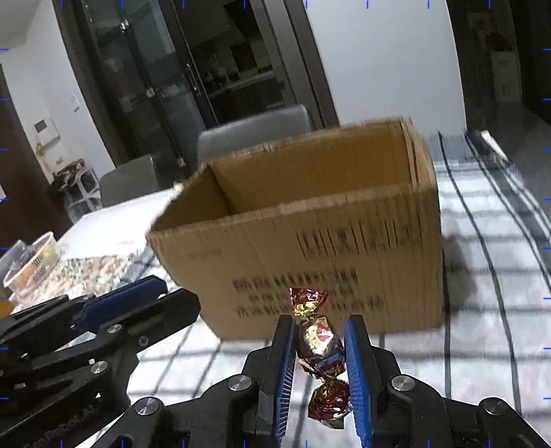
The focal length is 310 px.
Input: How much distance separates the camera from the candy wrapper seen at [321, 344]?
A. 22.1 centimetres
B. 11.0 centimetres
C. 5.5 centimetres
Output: B
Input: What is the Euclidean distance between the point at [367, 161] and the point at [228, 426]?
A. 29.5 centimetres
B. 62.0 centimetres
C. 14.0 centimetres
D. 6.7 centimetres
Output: A
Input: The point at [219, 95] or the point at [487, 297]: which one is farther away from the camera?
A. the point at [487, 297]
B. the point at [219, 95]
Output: B
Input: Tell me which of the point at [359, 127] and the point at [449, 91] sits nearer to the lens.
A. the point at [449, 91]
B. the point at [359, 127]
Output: B
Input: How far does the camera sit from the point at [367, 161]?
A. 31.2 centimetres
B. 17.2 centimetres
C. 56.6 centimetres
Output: A
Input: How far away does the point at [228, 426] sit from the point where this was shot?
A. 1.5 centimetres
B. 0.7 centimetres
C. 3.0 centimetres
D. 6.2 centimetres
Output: D
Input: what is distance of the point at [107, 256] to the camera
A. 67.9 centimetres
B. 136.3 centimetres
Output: A
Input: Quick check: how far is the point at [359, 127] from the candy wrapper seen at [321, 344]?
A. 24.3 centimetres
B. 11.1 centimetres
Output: A
